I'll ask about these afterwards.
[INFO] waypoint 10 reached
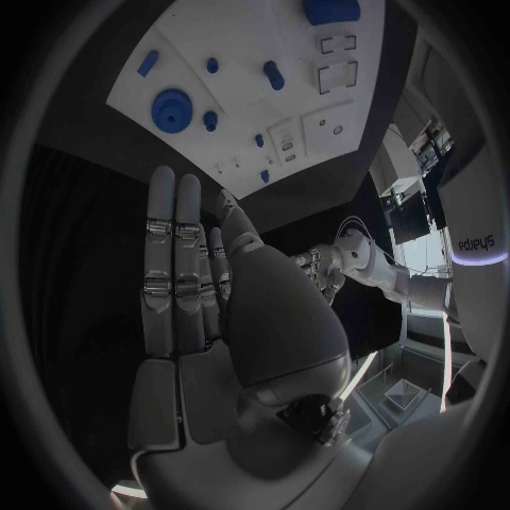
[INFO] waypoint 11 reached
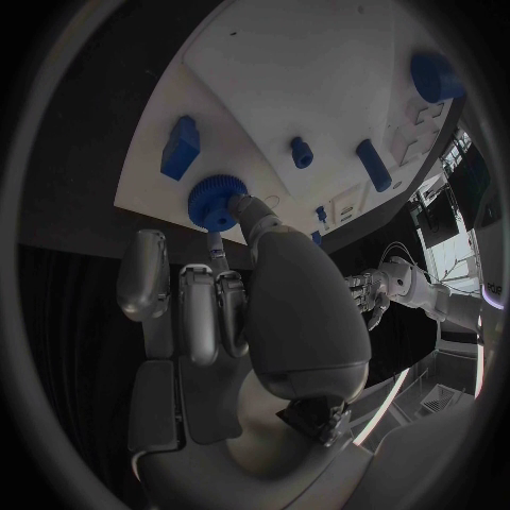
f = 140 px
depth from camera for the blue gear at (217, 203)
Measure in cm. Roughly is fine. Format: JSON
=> {"estimate_cm": 12}
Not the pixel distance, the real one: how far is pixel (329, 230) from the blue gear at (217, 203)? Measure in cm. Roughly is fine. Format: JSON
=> {"estimate_cm": 32}
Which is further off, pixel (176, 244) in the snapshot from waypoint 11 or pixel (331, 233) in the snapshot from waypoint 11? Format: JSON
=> {"estimate": "pixel (331, 233) in the snapshot from waypoint 11"}
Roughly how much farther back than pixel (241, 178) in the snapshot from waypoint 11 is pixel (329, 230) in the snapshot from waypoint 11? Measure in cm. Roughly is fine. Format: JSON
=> {"estimate_cm": 21}
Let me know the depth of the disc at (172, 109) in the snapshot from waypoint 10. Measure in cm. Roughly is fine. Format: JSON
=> {"estimate_cm": 14}
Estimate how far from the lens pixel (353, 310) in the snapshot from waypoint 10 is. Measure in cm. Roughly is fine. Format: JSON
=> {"estimate_cm": 105}
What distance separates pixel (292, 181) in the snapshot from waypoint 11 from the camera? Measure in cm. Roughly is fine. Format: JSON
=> {"estimate_cm": 12}
